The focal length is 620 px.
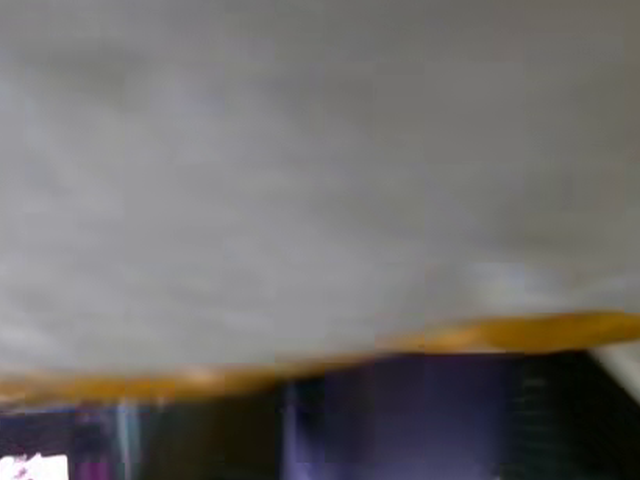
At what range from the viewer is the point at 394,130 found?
0.043 metres

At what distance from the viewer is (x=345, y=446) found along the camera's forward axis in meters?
0.073

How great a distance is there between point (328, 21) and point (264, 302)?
2.8cm

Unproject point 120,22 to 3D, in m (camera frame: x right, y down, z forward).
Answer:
(-0.012, -0.013, 0.038)

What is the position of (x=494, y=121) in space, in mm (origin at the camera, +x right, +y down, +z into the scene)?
(12, -8, 42)

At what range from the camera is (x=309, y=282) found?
0.180ft

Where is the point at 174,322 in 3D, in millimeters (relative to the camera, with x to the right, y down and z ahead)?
(-14, 8, 61)

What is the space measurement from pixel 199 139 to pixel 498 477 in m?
0.055

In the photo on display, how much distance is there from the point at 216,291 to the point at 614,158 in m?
0.035

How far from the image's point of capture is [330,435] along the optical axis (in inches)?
2.89

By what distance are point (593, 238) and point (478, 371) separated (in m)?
0.025

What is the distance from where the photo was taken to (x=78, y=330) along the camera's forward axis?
2.42 inches

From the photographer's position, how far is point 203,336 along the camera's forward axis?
0.063 metres

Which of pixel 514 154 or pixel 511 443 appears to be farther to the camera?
pixel 511 443

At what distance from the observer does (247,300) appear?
0.057m

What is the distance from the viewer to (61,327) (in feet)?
0.200

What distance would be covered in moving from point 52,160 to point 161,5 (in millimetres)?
15

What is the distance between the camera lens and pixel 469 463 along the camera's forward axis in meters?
0.073

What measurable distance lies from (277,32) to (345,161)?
11 millimetres

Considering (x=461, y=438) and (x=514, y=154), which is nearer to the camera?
(x=514, y=154)

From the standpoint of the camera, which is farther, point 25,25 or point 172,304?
point 172,304
